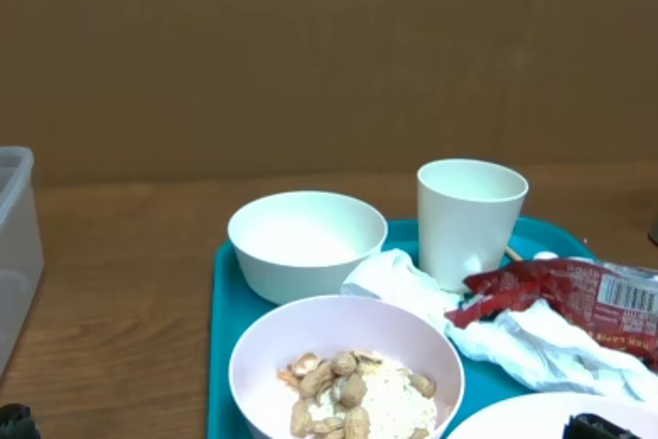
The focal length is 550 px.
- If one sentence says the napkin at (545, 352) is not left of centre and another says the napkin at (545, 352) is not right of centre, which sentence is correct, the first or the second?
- the first
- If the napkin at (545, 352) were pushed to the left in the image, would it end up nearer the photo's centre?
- yes
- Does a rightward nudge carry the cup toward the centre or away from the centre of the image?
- away from the centre
